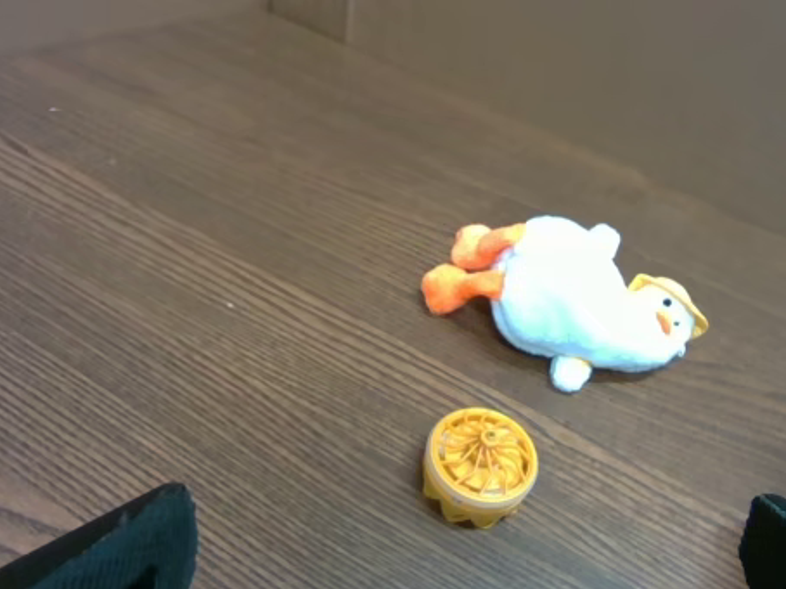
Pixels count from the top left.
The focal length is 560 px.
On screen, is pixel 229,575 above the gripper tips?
No.
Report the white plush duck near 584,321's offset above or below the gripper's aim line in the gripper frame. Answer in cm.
Move 7 centimeters down.
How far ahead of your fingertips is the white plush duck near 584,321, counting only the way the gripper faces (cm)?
I'd say 21 centimeters.
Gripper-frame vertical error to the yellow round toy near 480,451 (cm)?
Shift 9 centimeters down.
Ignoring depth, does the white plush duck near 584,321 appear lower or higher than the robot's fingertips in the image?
The white plush duck near 584,321 is higher in the image.
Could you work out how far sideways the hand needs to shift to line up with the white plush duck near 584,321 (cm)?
Approximately 6 centimeters right.
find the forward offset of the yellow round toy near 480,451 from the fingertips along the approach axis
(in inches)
5 inches more.
